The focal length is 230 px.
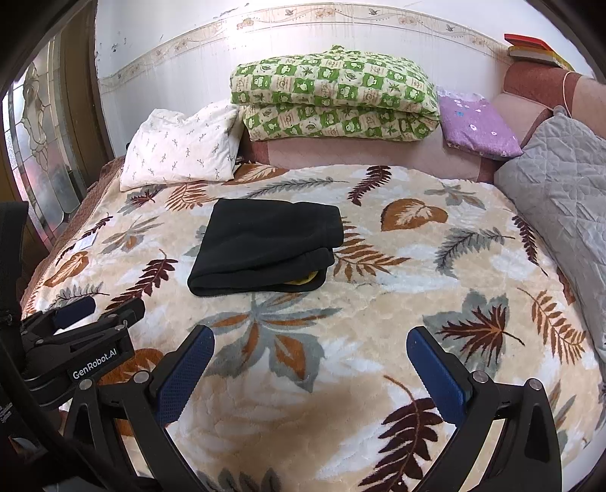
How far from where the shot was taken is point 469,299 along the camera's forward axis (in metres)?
0.255

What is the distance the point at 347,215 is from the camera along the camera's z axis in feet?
1.330

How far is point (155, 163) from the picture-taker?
48.5cm

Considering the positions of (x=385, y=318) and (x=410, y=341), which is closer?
(x=410, y=341)

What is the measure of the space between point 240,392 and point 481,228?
18.74 inches

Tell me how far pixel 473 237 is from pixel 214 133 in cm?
62.3

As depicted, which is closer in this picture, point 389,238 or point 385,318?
point 385,318

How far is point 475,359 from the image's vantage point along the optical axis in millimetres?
193

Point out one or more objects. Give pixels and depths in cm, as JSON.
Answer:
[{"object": "folded green checked quilt", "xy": [333, 102], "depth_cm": 41.4}, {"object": "white pillow", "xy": [178, 151], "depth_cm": 48.5}, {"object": "leaf-patterned blanket", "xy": [398, 303], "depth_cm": 26.4}, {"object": "purple cushion", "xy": [477, 125], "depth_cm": 45.0}]

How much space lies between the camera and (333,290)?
0.283 metres

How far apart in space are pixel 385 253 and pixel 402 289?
0.232 ft

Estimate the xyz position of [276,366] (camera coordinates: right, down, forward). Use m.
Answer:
(-0.032, 0.104, 0.210)

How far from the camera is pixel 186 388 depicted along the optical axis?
7.5 cm

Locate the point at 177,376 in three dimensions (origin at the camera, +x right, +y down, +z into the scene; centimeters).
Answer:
(-5.0, 4.5, 7.1)

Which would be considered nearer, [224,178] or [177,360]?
[177,360]

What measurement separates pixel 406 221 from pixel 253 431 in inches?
14.93

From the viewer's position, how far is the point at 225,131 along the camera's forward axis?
0.501m

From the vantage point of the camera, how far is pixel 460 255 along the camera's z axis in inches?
12.54
